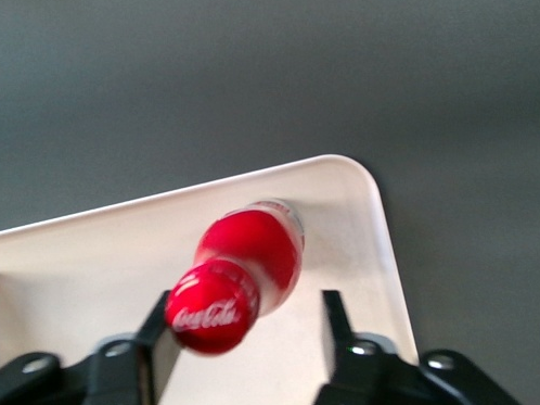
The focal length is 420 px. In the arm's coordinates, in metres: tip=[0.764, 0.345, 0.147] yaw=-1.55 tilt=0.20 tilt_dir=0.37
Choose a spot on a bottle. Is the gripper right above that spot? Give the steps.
Bottle: pixel (246, 270)
Where the gripper would land: (246, 310)
Gap right in the image ≈ 0.003 m
Gap up in the image ≈ 0.017 m
Image right, in the arm's axes = (cos(yaw), sin(yaw)) = (cos(-1.55), sin(-1.55)) = (0.021, -1.000)
Image up, in the arm's axes = (-sin(yaw), cos(yaw)) = (1.000, 0.021)
Move = gap right * image right + gap up * image up = 0.003 * (0.021, -1.000) + 0.017 * (1.000, 0.021) = (0.017, -0.003) m
Target = tip + move = (0.764, 0.345) + (0.017, -0.003) = (0.781, 0.342) m
Length of the move = sqrt(0.017^2 + (-0.003)^2) = 0.017 m
Lined up (within 0.02 m)? 0.017 < 0.02, so yes
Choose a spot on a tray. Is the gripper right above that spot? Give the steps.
Tray: pixel (85, 264)
Where the gripper would land: (246, 310)
Gap right in the image ≈ -0.145 m
Gap up in the image ≈ -0.009 m, ignoring height (the point only appears above the landing spot because of the viewpoint)
Image right, in the arm's axes = (cos(yaw), sin(yaw)) = (cos(-1.55), sin(-1.55)) = (0.021, -1.000)
Image up, in the arm's axes = (-sin(yaw), cos(yaw)) = (1.000, 0.021)
Move = gap right * image right + gap up * image up = -0.145 * (0.021, -1.000) + (-0.009) * (1.000, 0.021) = (-0.012, 0.145) m
Target = tip + move = (0.764, 0.345) + (-0.012, 0.145) = (0.752, 0.490) m
Length of the move = sqrt((-0.012)^2 + 0.145^2) = 0.145 m
Lined up (within 0.02 m)? 0.145 >= 0.02, so no
